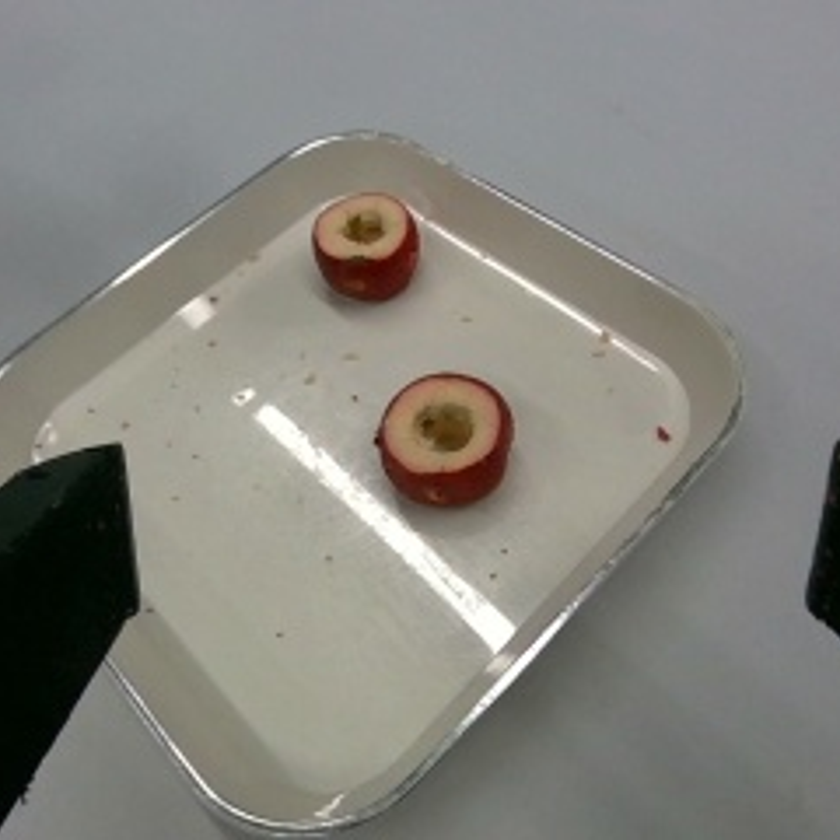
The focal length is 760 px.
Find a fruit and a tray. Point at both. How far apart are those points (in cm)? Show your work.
Fruit: pixel (446, 432), depth ≈ 17.1 cm
Tray: pixel (348, 617), depth ≈ 16.7 cm
Difference across the image ≈ 4.6 cm
Depth difference = 17.1 − 16.7 = 0.4 cm
Distance = √(difference across the image² + depth difference²) = √(4.6² + 0.4²) = 4.6 cm
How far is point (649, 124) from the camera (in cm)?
24.2
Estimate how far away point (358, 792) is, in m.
0.146
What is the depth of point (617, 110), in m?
0.248
